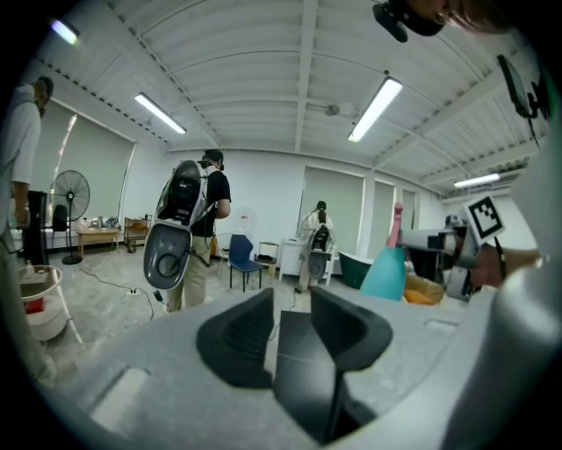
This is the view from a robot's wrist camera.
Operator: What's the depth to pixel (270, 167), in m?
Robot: 2.79 meters
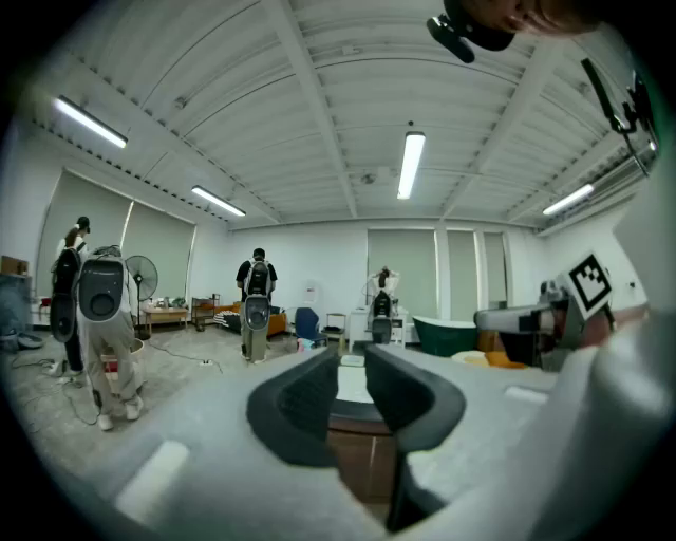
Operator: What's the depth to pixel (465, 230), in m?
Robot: 2.98 meters
